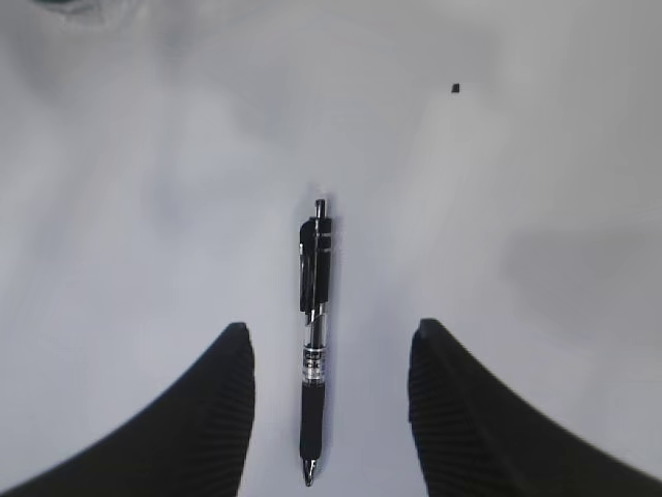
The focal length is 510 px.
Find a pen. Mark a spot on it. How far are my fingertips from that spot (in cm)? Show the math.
Where the fingertips would meet: at (328, 335), depth ≈ 12.1 cm
Pen: at (316, 331), depth ≈ 25.1 cm
Ahead = object depth - fingertip depth = 25.1 - 12.1 = 13.0 cm
Right of the fingertips ≈ -0.7 cm
Down from the fingertips ≈ 2.5 cm
Total distance = sqrt(ahead^2 + right^2 + down^2) = sqrt(13.0^2 + (-0.7)^2 + 2.5^2) = 13.3 cm
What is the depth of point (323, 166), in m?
0.25
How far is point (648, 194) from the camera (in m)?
0.25
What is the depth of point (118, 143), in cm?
25.6
